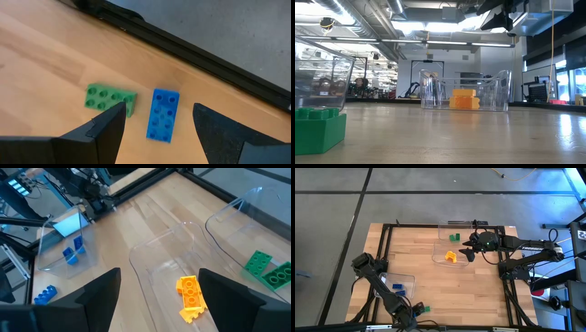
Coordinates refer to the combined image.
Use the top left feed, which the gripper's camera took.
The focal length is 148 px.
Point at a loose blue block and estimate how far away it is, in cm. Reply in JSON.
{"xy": [162, 114], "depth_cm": 19.9}
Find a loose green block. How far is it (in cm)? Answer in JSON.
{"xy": [110, 98], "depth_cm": 21.4}
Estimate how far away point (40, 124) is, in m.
0.241
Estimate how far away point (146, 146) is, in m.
0.222
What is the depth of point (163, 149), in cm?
21.8
